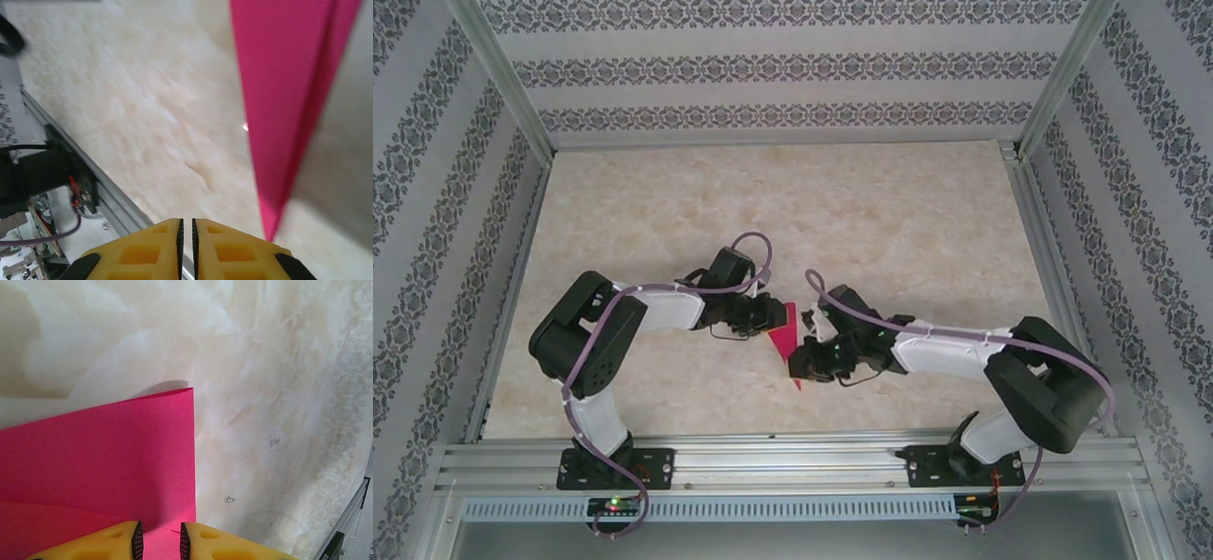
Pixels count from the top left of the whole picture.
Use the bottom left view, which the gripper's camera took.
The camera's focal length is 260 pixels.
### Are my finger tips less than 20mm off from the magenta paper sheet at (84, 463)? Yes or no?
No.

